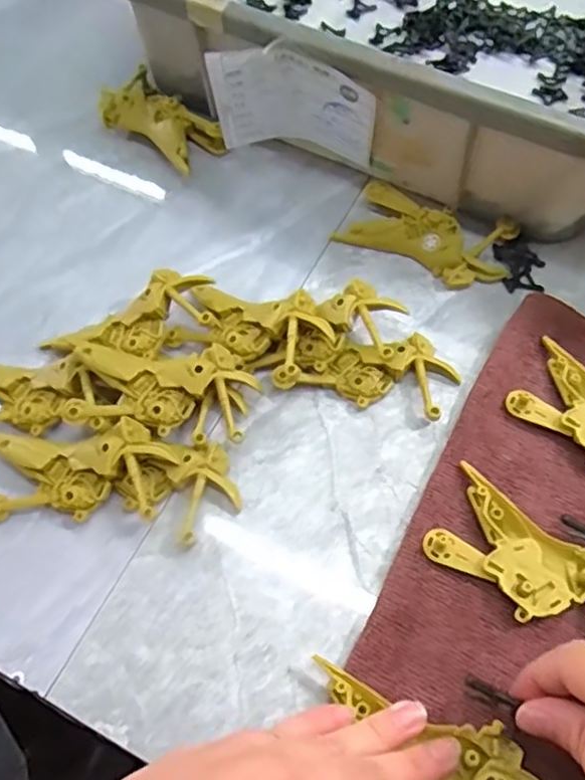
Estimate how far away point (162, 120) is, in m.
0.44
